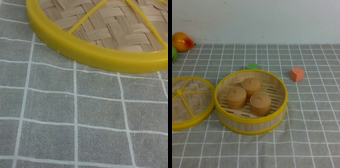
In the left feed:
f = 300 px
[request] How far is the lid seen at (x=111, y=27) to point (x=86, y=123) in inches? Roughly is fine.
[reply] Around 5 inches.
[request] How far is point (x=58, y=140) to point (x=108, y=129) in inches? Roughly is fine.
[reply] Around 2 inches.
[request] How far is point (x=12, y=35) to point (x=104, y=9) in inches? Roughly is fine.
[reply] Around 4 inches.
[request] How far is point (x=45, y=60) to point (x=8, y=145) in inches? Roughly is fine.
[reply] Around 5 inches.
[request] Give me the depth of the lid seen at (x=111, y=27). Measure in inches. Roughly is fine.
[reply] Depth: 14 inches.
[request] closer to camera: point (x=58, y=140) or point (x=12, y=35)?
[reply] Closer: point (x=58, y=140)
